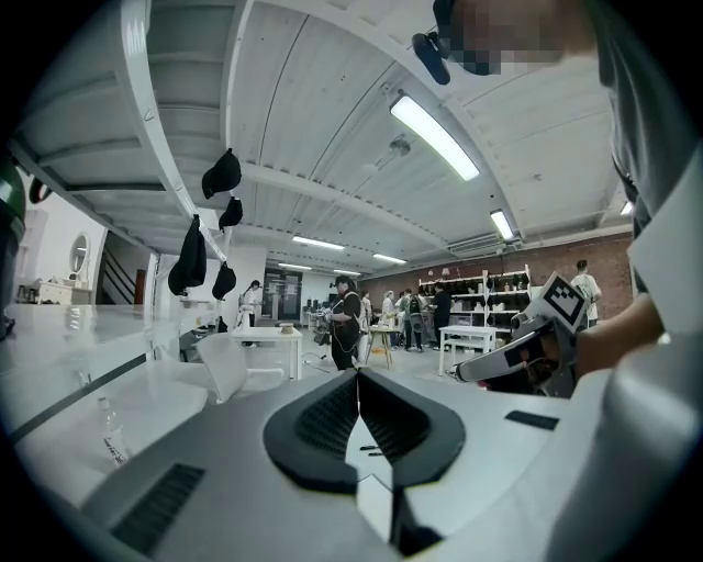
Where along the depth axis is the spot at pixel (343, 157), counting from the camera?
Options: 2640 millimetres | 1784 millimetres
1784 millimetres
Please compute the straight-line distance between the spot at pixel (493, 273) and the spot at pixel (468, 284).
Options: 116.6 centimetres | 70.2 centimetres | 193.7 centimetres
70.2 centimetres
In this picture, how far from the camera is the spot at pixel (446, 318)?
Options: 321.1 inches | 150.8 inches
150.8 inches
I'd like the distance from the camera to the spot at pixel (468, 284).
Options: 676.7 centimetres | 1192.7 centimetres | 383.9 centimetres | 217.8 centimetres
383.9 centimetres
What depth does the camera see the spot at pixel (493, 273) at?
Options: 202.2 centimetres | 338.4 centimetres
338.4 centimetres
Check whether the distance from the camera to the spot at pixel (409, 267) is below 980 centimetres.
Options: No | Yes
Yes
